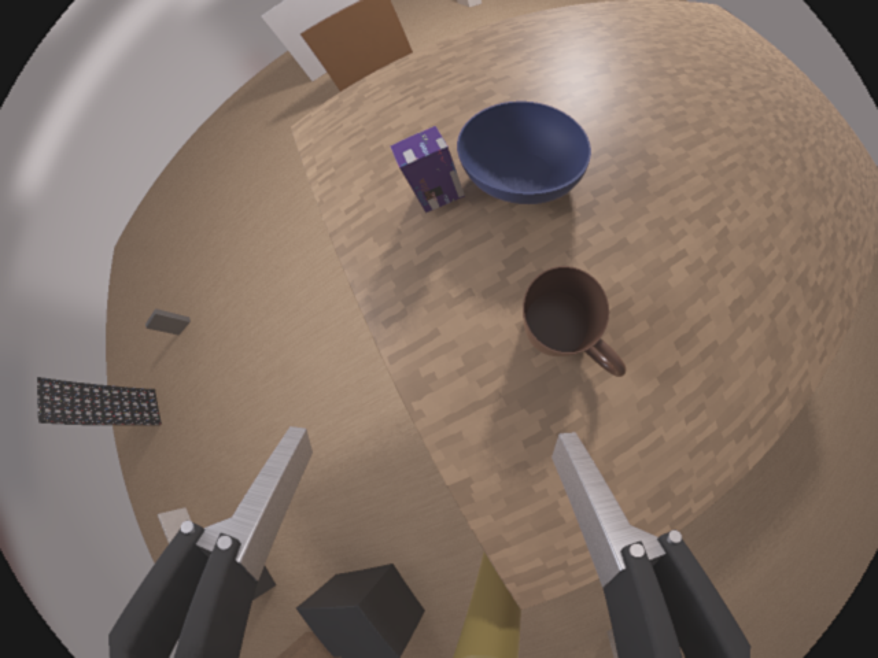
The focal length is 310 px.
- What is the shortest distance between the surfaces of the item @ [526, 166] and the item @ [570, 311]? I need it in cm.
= 8.0
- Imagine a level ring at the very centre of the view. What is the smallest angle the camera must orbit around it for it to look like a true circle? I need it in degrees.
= 17
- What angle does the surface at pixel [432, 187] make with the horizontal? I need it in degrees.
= 90
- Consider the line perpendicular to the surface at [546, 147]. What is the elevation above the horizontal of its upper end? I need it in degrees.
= 55
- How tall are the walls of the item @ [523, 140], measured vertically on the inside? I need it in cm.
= 5.6
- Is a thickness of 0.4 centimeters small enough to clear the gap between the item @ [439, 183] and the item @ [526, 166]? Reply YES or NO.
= YES
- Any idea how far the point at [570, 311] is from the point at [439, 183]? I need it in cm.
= 19.3
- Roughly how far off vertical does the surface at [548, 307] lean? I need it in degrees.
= 90
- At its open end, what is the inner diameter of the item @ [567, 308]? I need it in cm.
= 7.1
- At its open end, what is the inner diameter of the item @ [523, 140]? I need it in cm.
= 14.1
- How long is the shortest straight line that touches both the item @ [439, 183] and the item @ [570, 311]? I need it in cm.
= 14.7
